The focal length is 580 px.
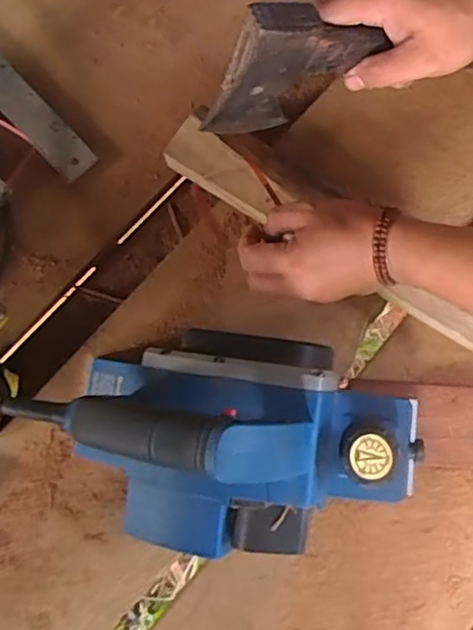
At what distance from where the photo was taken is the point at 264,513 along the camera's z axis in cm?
42.9

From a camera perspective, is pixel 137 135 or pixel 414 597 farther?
pixel 137 135

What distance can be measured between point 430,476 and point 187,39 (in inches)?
18.39

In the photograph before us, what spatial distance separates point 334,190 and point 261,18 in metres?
0.231

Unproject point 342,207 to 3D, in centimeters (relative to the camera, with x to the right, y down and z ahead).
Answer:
(8.3, -8.6, 44.3)

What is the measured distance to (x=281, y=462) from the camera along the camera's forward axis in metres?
0.395

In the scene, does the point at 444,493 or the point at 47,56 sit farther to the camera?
the point at 47,56

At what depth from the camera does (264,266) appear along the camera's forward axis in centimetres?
45.3

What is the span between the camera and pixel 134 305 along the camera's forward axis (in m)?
0.536

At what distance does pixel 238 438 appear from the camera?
36.7 cm

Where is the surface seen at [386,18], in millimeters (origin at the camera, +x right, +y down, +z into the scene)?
(97, -193, 346)

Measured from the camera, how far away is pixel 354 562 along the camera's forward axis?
0.512m

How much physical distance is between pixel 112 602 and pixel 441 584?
0.868ft

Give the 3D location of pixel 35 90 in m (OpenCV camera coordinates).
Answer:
(-0.196, -0.223, 0.561)

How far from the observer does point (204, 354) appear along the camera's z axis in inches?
17.95

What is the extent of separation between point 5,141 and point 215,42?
0.742ft

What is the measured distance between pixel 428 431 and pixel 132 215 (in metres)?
0.329

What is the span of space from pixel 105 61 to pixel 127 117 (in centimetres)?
6.5

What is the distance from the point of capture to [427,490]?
51.0cm

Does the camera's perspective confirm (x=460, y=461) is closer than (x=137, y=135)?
Yes

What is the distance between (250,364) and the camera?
1.450ft
